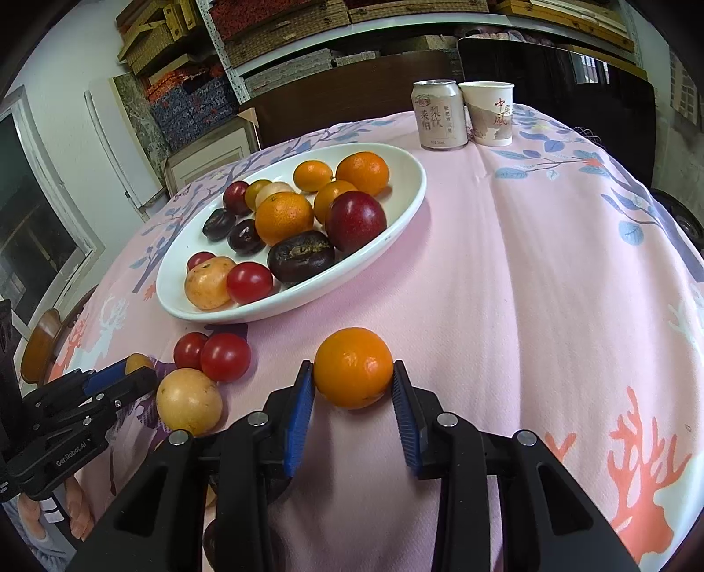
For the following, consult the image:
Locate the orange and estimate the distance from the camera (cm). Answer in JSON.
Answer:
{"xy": [353, 367], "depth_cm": 10.4}

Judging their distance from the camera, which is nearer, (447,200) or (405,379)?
(405,379)

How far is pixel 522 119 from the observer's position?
0.31m

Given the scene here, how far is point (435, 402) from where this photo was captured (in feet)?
0.28

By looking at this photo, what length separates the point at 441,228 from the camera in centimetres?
19.1

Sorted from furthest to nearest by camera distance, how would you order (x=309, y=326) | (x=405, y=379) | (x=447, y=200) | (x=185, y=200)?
(x=185, y=200), (x=447, y=200), (x=309, y=326), (x=405, y=379)

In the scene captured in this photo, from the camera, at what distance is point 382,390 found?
0.354 ft

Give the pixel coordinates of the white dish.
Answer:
(395,222)

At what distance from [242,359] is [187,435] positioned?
0.08 meters

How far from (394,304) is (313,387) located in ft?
0.23

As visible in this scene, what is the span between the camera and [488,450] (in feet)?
0.21

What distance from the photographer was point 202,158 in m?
1.04

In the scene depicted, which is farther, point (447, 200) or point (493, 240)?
point (447, 200)

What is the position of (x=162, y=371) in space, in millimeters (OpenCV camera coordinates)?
(-155, 58, 174)

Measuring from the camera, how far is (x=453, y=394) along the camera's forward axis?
0.11m

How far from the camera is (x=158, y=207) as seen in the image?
1.17 m

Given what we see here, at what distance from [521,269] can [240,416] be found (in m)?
0.19

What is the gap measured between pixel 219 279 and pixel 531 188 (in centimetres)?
26.3

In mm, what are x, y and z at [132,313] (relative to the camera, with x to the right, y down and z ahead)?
(-270, 16, 249)
